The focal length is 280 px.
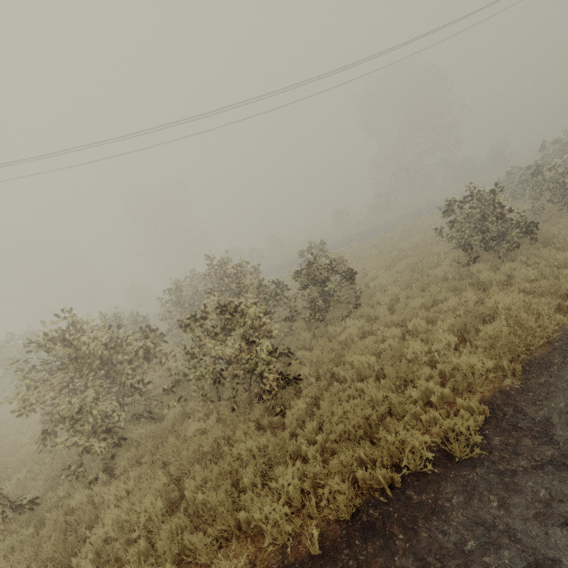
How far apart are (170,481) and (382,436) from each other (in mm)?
4406

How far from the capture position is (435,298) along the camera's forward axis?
8.92 metres

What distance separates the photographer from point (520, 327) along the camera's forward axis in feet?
20.5

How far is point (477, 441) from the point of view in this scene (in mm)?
3965

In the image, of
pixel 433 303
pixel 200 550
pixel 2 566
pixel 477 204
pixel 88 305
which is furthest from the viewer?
pixel 88 305

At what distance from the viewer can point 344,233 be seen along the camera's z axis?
114ft

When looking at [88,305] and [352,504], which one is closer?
[352,504]

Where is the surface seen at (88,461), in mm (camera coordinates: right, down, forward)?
(-5173, 4704, 7508)

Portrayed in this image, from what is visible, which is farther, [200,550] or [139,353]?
[139,353]

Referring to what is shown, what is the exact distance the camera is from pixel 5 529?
17.9ft

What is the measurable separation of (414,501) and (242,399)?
14.9ft

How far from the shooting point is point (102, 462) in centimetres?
723

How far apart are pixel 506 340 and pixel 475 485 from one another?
303 centimetres

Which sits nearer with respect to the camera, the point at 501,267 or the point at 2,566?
the point at 2,566

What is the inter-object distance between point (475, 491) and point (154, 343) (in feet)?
25.4

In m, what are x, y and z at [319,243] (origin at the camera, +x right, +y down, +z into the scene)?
(2.00, -2.25, 15.84)

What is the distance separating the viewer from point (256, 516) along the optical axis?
3.98 meters

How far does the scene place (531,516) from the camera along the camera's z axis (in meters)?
3.34

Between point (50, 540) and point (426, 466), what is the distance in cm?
633

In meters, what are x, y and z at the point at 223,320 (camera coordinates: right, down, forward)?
(-1.48, 0.90, 6.91)

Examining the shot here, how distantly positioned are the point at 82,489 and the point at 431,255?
14188mm

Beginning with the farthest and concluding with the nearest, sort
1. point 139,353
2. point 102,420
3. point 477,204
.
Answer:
point 477,204
point 139,353
point 102,420

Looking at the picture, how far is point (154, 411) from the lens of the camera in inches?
327
